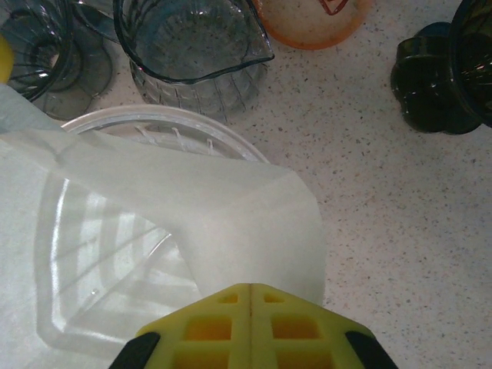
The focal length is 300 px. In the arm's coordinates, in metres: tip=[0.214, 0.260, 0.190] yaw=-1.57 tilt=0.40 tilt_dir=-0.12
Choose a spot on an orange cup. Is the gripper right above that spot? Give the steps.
Orange cup: pixel (311, 18)
Going straight down, the gripper lands at: (240, 214)
Gap right in the image ≈ 0.063 m
Gap up in the image ≈ 0.171 m
Image right, in the arm's axes = (cos(yaw), sin(yaw)) = (cos(-1.57), sin(-1.57)) = (0.001, -1.000)
Image up, in the arm's axes = (-sin(yaw), cos(yaw)) = (1.000, 0.001)
Move = gap right × image right + gap up × image up = 0.063 × (0.001, -1.000) + 0.171 × (1.000, 0.001) = (0.171, -0.063) m
Goal = tip + move = (0.214, 0.260) + (0.171, -0.063) = (0.385, 0.197) m
Distance to move = √(0.171² + (-0.063)²) = 0.182 m
Lined up (within 0.02 m)? 0.182 ≥ 0.02, so no
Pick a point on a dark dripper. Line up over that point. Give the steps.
Dark dripper: pixel (438, 77)
Going straight down, the gripper lands at: (240, 214)
Gap right in the image ≈ 0.166 m
Gap up in the image ≈ 0.117 m
Image right, in the arm's axes = (cos(yaw), sin(yaw)) = (cos(-1.57), sin(-1.57)) = (0.001, -1.000)
Image up, in the arm's axes = (-sin(yaw), cos(yaw)) = (1.000, 0.001)
Move = gap right × image right + gap up × image up = 0.166 × (0.001, -1.000) + 0.117 × (1.000, 0.001) = (0.117, -0.166) m
Goal = tip + move = (0.214, 0.260) + (0.117, -0.166) = (0.331, 0.094) m
Distance to move = √(0.117² + (-0.166)²) = 0.203 m
Lined up already (within 0.02 m)? 0.203 ≥ 0.02, so no
